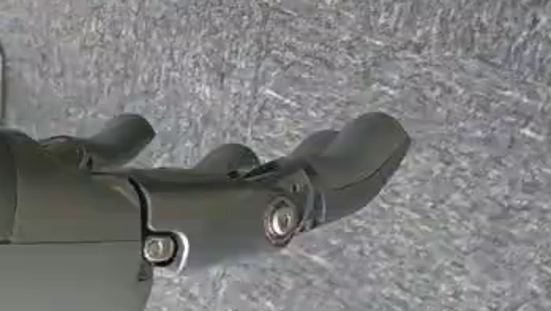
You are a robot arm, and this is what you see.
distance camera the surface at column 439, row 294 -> around 621 mm
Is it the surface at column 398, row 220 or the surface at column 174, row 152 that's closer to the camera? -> the surface at column 398, row 220
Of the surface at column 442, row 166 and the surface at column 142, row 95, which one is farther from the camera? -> the surface at column 142, row 95
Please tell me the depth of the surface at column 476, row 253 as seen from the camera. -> around 586 mm
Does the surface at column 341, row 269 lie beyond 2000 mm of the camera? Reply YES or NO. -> NO
